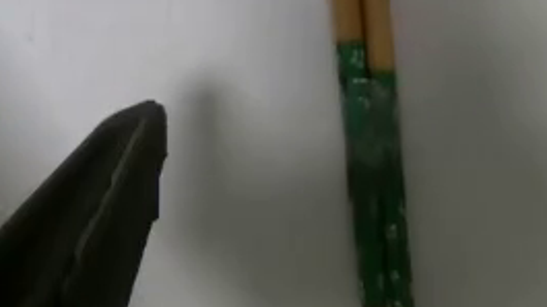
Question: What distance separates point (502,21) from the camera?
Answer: Roughly 6.0 inches.

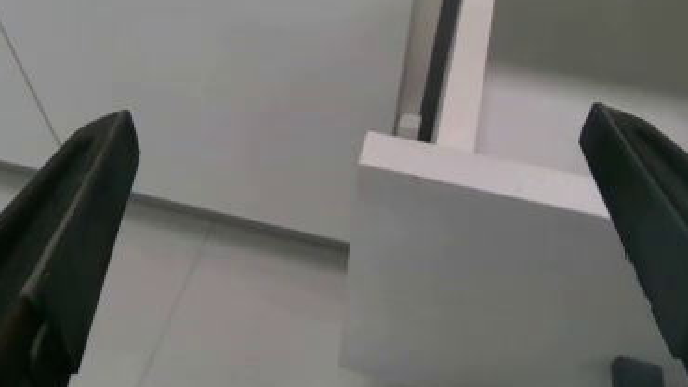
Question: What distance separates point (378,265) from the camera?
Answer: Roughly 11.0 inches.

